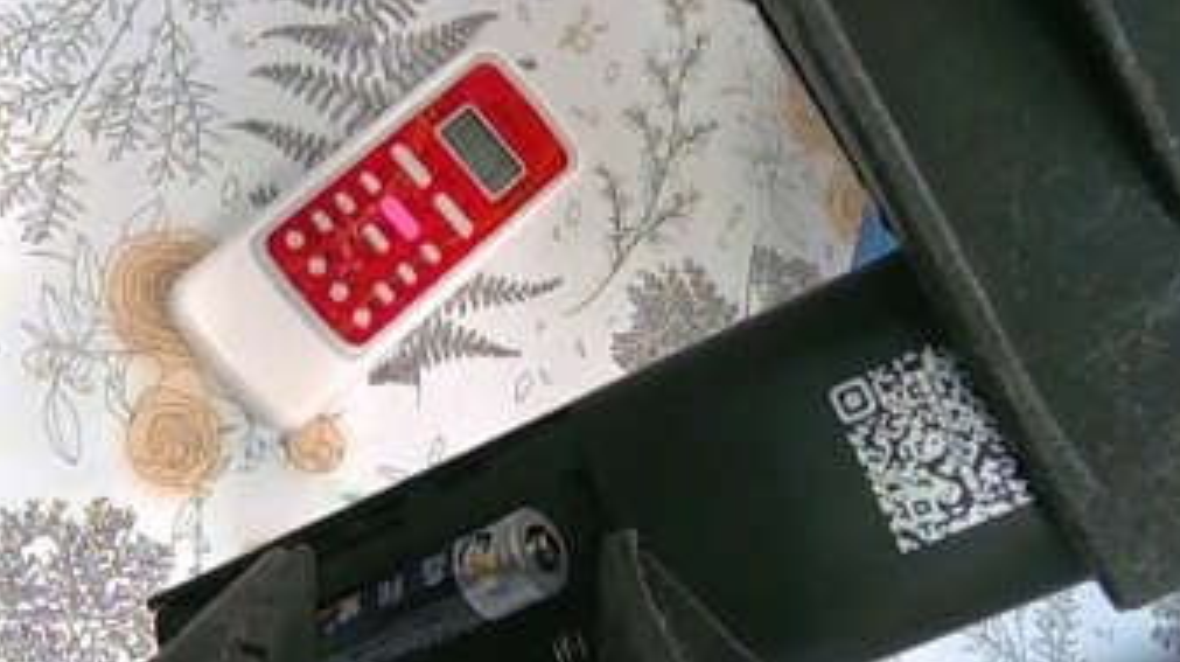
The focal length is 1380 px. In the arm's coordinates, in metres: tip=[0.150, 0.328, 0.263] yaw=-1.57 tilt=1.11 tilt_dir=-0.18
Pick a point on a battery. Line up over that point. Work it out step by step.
Battery: pixel (505, 569)
Going straight down, the gripper lands at: (456, 577)
Gap right in the image ≈ 0.005 m
Gap up in the image ≈ 0.001 m
Image right, in the arm's axes = (cos(yaw), sin(yaw)) = (cos(-1.57), sin(-1.57)) = (0.001, -1.000)
Image up, in the arm's axes = (-sin(yaw), cos(yaw)) = (1.000, 0.001)
Move = gap right × image right + gap up × image up = 0.005 × (0.001, -1.000) + 0.001 × (1.000, 0.001) = (0.001, -0.005) m
New position = tip + move = (0.150, 0.328) + (0.001, -0.005) = (0.151, 0.323) m
Distance to move = √(0.001² + (-0.005)²) = 0.005 m
Lined up before moving (within 0.02 m)? 0.005 < 0.02, so yes
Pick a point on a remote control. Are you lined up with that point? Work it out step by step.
Remote control: pixel (309, 295)
Going straight down, the gripper lands at: (456, 577)
Gap right in the image ≈ 0.034 m, ignoring height (the point only appears left of the landing spot because of the viewpoint)
Gap up in the image ≈ 0.097 m
Image right, in the arm's axes = (cos(yaw), sin(yaw)) = (cos(-1.57), sin(-1.57)) = (0.001, -1.000)
Image up, in the arm's axes = (-sin(yaw), cos(yaw)) = (1.000, 0.001)
Move = gap right × image right + gap up × image up = 0.034 × (0.001, -1.000) + 0.097 × (1.000, 0.001) = (0.097, -0.034) m
New position = tip + move = (0.150, 0.328) + (0.097, -0.034) = (0.247, 0.294) m
Distance to move = √(0.097² + (-0.034)²) = 0.103 m
Lined up (within 0.02 m)? 0.103 ≥ 0.02, so no
